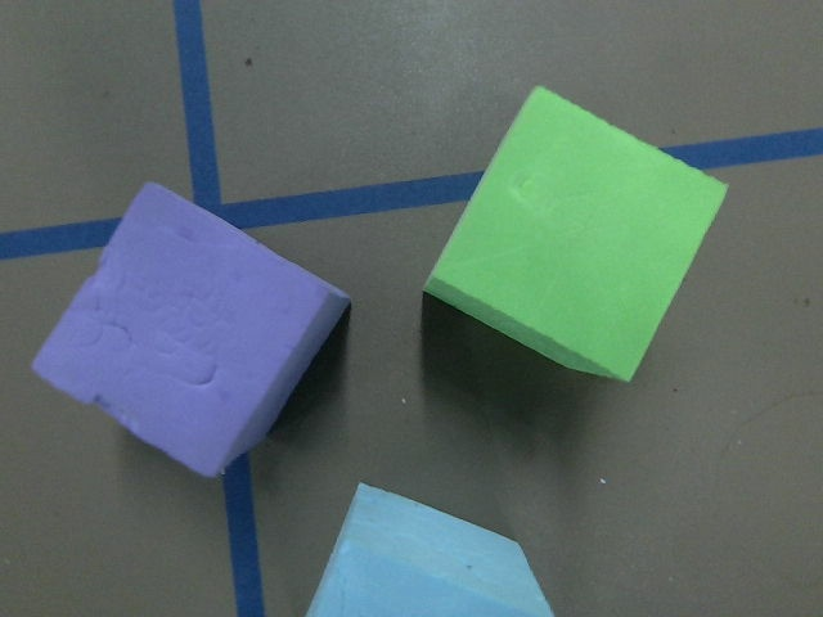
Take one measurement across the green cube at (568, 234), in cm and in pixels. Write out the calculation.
Physical span ≈ 6.0 cm
Edges: (477, 186), (676, 291)
Apparent span = √((676 - 477)² + (291 - 186)²) = 225 px
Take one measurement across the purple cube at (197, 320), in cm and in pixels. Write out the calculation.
Physical span ≈ 6.1 cm
Edges: (130, 430), (250, 236)
Apparent span = √((250 - 130)² + (430 - 236)²) = 228 px
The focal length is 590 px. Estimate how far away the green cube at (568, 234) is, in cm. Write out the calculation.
Distance = focal length · physical span / apparent span = 590 · 6.0 / 225 = 15.7 cm
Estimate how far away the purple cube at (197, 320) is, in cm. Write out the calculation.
Distance = focal length · physical span / apparent span = 590 · 6.1 / 228 = 15.8 cm
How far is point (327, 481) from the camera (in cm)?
21.5
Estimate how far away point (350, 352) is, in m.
0.217
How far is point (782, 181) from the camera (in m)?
0.220
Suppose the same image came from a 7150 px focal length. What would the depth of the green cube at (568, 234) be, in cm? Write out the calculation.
Distance = focal length · physical span / apparent span = 7150 · 6.0 / 225 = 190.7 cm
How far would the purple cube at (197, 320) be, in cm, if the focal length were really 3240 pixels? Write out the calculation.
Distance = focal length · physical span / apparent span = 3240 · 6.1 / 228 = 86.7 cm
